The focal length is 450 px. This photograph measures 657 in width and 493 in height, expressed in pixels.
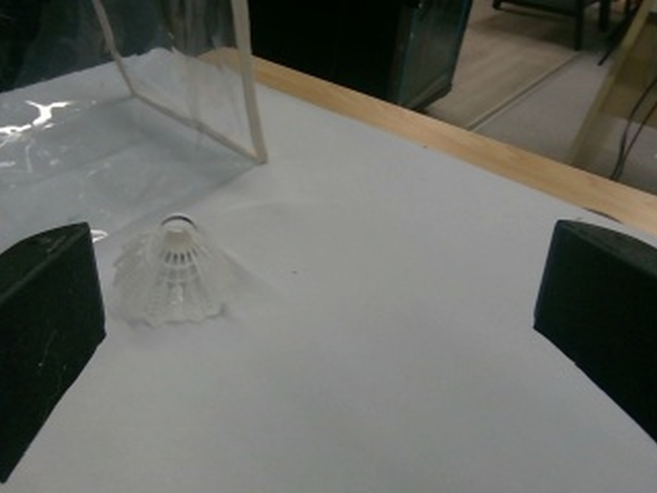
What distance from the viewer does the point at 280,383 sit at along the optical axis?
0.766ft

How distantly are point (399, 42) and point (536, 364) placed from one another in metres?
1.49

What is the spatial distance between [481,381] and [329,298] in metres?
0.10

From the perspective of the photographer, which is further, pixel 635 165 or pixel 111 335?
pixel 635 165

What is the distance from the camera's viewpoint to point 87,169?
0.36m

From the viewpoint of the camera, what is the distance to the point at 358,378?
0.24m

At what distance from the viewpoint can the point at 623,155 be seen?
1.42m

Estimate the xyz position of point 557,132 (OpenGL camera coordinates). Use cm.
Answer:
(98.7, 49.5, -202.9)

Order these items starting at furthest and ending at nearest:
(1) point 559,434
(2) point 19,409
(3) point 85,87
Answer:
(3) point 85,87 → (1) point 559,434 → (2) point 19,409

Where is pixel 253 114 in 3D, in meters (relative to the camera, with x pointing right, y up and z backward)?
(-0.061, 0.107, -0.357)

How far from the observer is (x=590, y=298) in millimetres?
83

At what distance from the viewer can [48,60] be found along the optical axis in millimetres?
453

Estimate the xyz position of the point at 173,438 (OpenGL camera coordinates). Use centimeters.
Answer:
(-7.4, -9.2, -20.6)

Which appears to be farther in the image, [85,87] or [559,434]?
[85,87]

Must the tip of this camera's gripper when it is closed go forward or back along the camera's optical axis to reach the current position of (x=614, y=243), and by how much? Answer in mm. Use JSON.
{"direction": "back", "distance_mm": 30}

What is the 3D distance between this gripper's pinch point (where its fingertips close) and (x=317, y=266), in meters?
0.19

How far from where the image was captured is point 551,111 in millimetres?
2181

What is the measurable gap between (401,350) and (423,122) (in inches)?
12.84

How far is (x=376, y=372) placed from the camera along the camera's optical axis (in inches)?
9.56

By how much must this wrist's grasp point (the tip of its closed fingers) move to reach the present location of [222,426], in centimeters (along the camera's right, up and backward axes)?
(-5.0, -8.1, -10.0)

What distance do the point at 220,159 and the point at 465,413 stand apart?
0.914ft

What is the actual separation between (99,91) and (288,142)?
0.789ft

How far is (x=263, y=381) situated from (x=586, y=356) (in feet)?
0.58

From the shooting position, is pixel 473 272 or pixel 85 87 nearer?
pixel 473 272

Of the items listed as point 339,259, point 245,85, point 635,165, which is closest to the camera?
point 339,259

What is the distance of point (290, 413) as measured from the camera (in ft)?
0.73

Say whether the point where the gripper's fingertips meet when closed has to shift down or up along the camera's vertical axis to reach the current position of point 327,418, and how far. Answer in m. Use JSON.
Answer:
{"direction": "down", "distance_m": 0.078}
